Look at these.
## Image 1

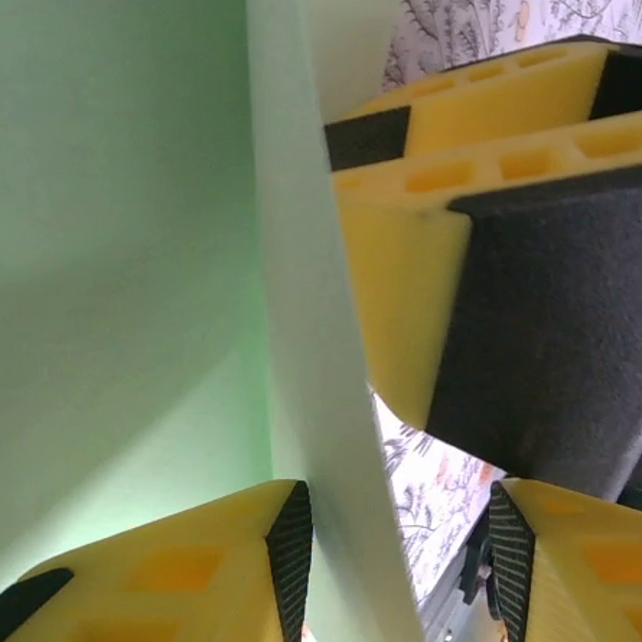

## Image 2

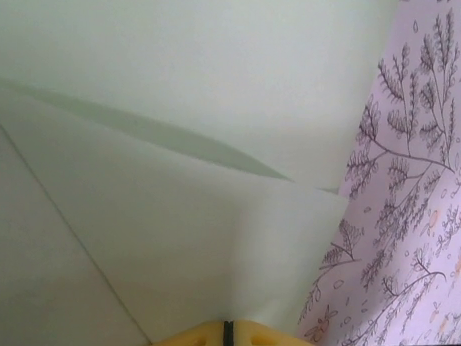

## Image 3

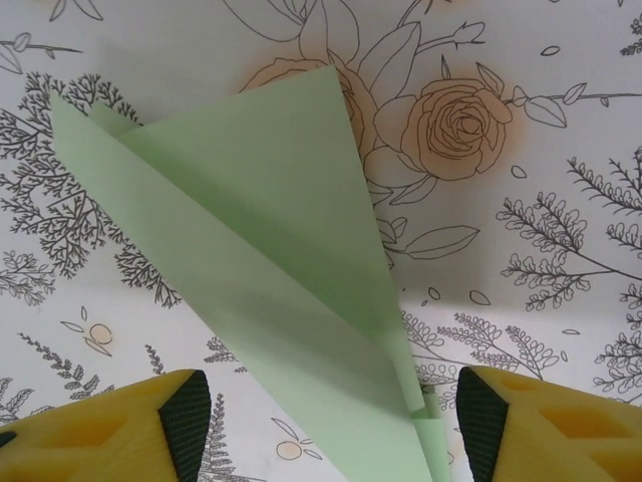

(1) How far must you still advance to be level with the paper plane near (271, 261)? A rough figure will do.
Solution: 3 cm
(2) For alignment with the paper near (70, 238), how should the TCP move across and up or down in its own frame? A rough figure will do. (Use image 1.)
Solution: Left: 5 cm / up: 4 cm
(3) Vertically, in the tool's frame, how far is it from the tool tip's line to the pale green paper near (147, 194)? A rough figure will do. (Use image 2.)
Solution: Up: 4 cm
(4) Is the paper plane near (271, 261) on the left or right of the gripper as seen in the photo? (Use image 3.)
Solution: Left
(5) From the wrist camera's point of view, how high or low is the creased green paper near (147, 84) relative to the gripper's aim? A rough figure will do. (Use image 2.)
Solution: Up: 6 cm
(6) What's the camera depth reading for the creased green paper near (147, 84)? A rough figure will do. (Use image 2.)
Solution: 6 cm
